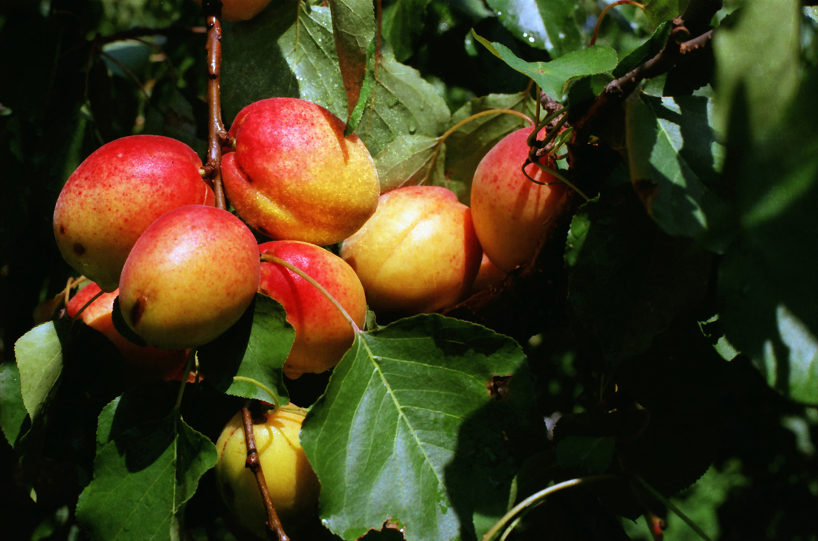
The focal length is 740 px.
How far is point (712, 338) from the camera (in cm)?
25.1
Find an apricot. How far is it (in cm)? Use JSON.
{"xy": [123, 200], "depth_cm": 22.6}
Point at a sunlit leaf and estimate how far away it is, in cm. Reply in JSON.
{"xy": [557, 66], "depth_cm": 22.6}
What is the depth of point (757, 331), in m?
0.19
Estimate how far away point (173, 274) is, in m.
0.21
